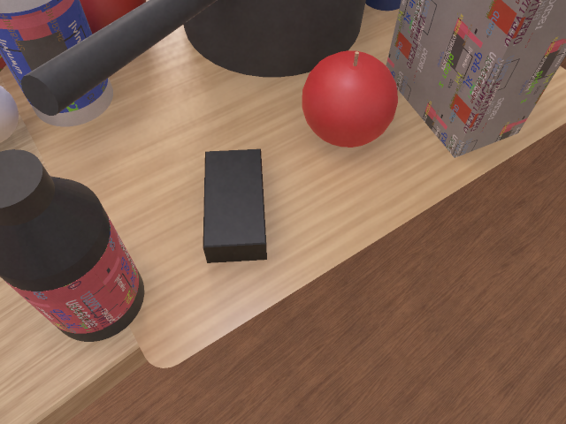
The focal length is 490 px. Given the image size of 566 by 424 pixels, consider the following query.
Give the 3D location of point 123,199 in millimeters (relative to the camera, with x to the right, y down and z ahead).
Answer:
(-112, -9, 342)

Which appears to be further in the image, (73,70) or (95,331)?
(95,331)

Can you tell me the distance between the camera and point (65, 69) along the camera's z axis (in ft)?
0.776

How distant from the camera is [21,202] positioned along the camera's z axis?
19.3cm

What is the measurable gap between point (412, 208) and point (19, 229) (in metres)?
0.242

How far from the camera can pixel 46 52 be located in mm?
322

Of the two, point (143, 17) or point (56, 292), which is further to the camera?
point (143, 17)

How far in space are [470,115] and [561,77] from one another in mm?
146

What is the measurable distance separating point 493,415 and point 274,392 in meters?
0.386

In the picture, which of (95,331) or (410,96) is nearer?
(95,331)

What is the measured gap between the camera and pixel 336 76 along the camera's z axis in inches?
12.71

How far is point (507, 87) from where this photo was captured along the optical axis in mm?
315

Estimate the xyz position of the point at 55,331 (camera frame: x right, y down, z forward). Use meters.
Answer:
(-0.136, 0.071, 0.290)

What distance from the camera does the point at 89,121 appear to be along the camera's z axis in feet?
1.251

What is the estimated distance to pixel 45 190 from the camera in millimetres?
202

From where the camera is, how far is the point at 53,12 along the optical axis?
307 millimetres

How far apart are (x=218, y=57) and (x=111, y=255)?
0.225 m
